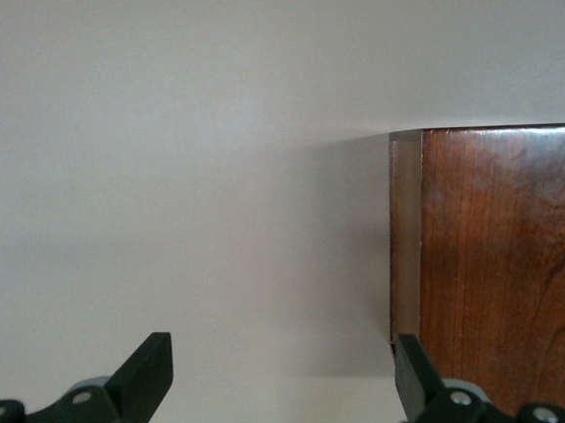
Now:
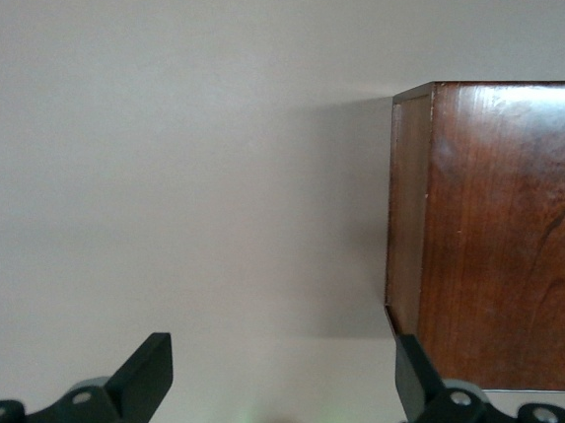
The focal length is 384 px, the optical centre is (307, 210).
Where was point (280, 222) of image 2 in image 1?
[280, 261]
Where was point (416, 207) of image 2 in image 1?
[413, 252]
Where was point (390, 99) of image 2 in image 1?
[387, 135]
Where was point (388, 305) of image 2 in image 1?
[392, 343]
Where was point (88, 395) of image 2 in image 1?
on the gripper
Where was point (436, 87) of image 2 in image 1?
[425, 134]
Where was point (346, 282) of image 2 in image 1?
[349, 320]
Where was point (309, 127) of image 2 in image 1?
[305, 166]
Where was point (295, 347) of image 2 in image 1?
[300, 387]
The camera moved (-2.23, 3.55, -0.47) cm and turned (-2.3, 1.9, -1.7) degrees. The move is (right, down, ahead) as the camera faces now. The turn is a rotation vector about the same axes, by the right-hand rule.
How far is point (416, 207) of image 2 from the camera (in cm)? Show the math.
Same point in image 1: (413, 252)
Lens distortion: small
Without the rotation = (413, 252) rotated by (2.3, -1.9, 1.7) degrees = (398, 239)
Disparity in y = 239 − 207 = 32 px
Pixels from centre = 239 − 210 = 29 px
Depth = (focal length × move down − pixels from centre × move ahead) / disparity = (384 × 3.55 − 29 × (-0.47)) / 32 = (1363.2 − (-13.63)) / 32 = 1376.83 / 32 = 43.0 cm
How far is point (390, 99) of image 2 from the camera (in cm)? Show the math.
Same point in image 1: (387, 135)
Lens distortion: small
Without the rotation = (387, 135) rotated by (2.3, -1.9, 1.7) degrees = (377, 122)
Disparity in y = 122 − 99 = 23 px
Pixels from centre = 122 − 210 = -88 px
Depth = (focal length × move down − pixels from centre × move ahead) / disparity = (384 × 3.55 − (-88) × (-0.47)) / 23 = (1363.2 − 41.36) / 23 = 1321.84 / 23 = 57.5 cm
